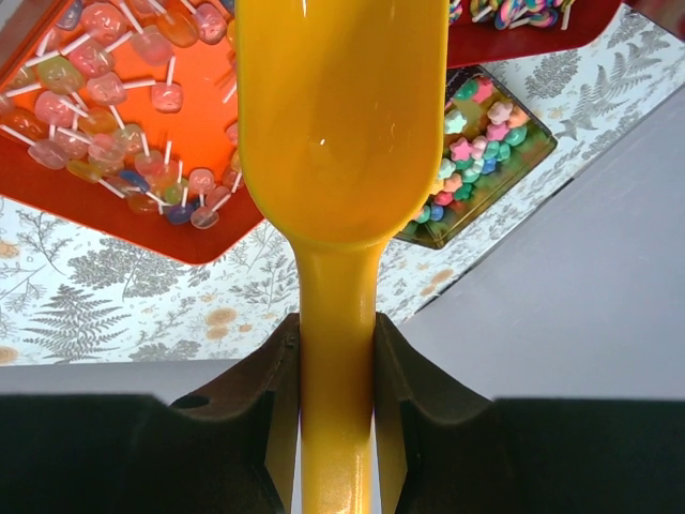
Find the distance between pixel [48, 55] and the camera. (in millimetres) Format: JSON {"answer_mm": 239}
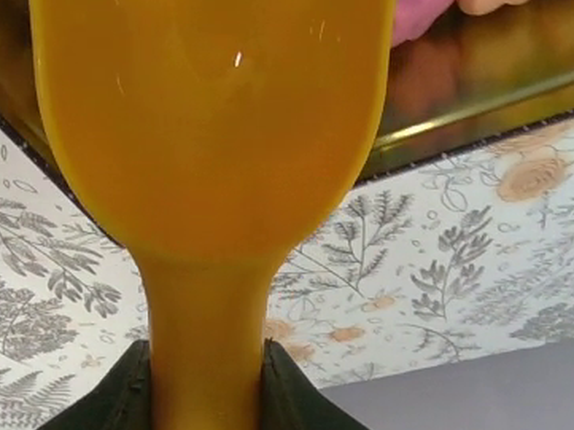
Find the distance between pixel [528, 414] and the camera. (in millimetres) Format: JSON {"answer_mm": 453}
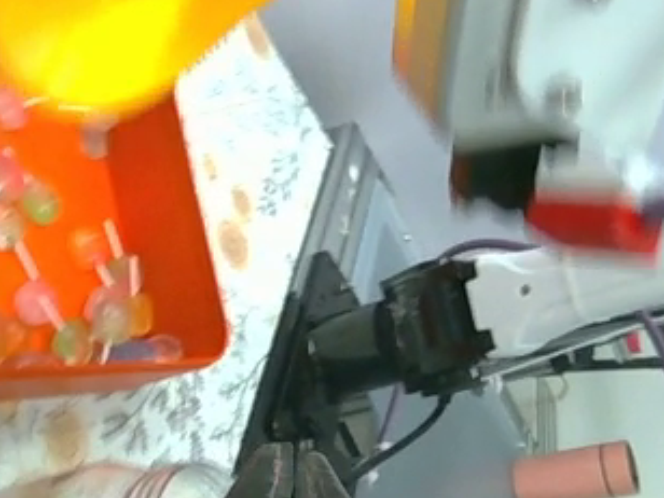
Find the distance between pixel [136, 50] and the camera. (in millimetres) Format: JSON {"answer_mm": 222}
